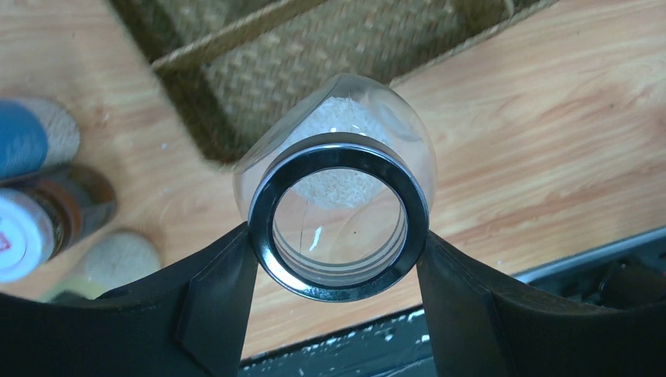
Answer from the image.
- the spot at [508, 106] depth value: 32 centimeters.
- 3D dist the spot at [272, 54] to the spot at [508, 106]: 22 centimeters.
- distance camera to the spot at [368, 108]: 15 centimeters.
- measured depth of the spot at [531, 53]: 31 centimeters.
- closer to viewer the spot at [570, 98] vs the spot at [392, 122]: The spot at [392, 122].
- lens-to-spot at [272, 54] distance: 29 centimeters.
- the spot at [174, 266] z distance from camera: 10 centimeters.
